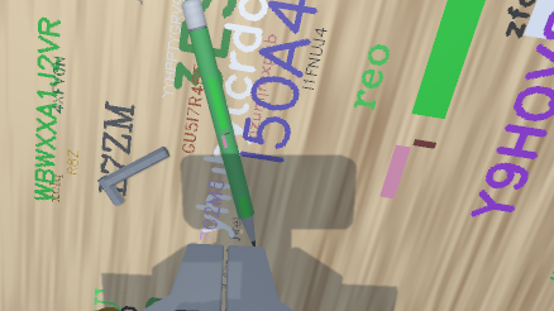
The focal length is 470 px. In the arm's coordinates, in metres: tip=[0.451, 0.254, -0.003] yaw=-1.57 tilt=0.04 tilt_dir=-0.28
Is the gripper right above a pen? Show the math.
Pen: pixel (219, 113)
Going straight down, the gripper lands at: (227, 153)
Offset right in the image ≈ -0.004 m
Offset up in the image ≈ 0.017 m
Image right, in the arm's axes = (cos(yaw), sin(yaw)) = (cos(-1.57), sin(-1.57)) = (0.001, -1.000)
Image up, in the arm's axes = (-sin(yaw), cos(yaw)) = (1.000, 0.001)
Move = offset right * image right + offset up * image up = -0.004 * (0.001, -1.000) + 0.017 * (1.000, 0.001) = (0.017, 0.004) m
Target = tip + move = (0.451, 0.254) + (0.017, 0.004) = (0.468, 0.258) m
Distance to move = sqrt(0.017^2 + 0.004^2) = 0.017 m
Lined up (within 0.02 m)? 0.017 < 0.02, so yes
